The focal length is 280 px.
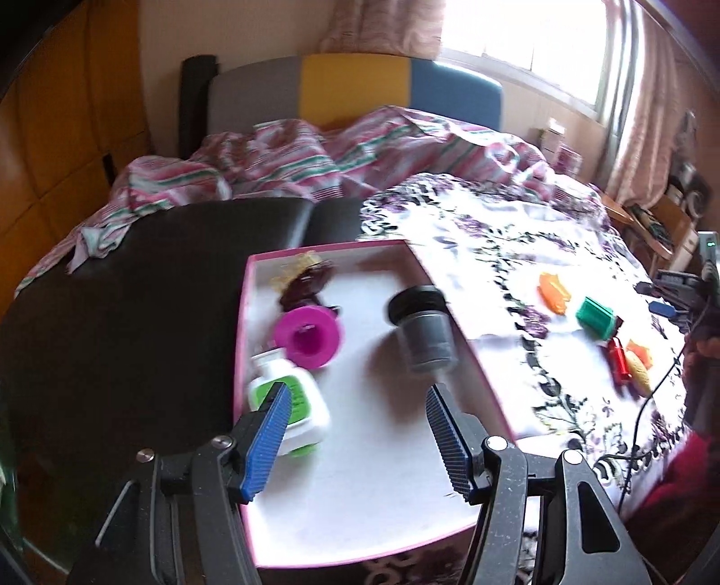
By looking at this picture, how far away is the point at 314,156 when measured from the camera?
1.944 feet

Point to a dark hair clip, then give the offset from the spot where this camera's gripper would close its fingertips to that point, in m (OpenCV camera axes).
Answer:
(305, 284), offset (-0.044, -0.061, 0.101)

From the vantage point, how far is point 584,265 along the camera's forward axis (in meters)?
0.400

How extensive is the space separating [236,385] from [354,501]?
11.9 centimetres

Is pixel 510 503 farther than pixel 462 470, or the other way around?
pixel 462 470

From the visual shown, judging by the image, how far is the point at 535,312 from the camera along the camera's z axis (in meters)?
0.306

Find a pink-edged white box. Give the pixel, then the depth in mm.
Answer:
(360, 473), 174 mm

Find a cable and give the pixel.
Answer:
[650,397]

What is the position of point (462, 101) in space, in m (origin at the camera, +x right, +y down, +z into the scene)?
(0.375, -0.763, 0.717)

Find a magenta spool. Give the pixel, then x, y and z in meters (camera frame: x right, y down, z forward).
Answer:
(310, 338), at (-0.039, 0.019, 0.225)

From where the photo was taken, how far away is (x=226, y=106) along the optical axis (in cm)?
71.2

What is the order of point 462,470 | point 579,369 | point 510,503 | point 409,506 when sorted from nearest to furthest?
point 510,503
point 462,470
point 409,506
point 579,369

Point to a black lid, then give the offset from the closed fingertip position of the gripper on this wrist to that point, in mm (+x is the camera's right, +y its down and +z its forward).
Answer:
(417, 301), offset (49, -46, 94)

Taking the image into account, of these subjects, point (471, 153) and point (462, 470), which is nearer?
point (462, 470)

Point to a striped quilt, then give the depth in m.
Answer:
(269, 167), 0.582 m

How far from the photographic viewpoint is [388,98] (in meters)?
0.724

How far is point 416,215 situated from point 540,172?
40.7 cm

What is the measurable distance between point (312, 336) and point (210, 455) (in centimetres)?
16.1

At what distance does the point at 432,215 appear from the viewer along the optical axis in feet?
1.446

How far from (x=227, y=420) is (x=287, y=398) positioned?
13.0 centimetres

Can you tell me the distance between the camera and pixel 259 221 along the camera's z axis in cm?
41.4

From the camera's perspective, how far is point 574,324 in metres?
0.297

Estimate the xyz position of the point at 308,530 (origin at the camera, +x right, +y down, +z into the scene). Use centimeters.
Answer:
(-3.3, 14.5, 14.3)
